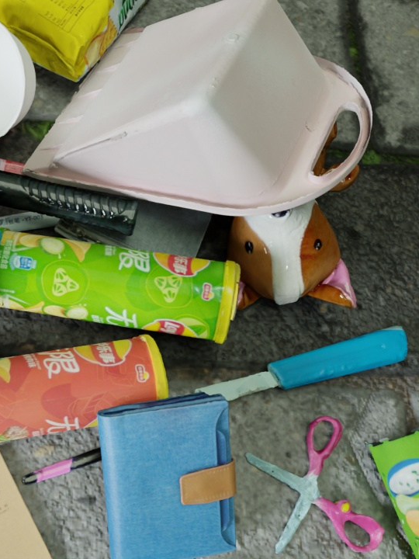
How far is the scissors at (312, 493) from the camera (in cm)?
62.0
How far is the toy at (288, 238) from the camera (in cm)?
66.0
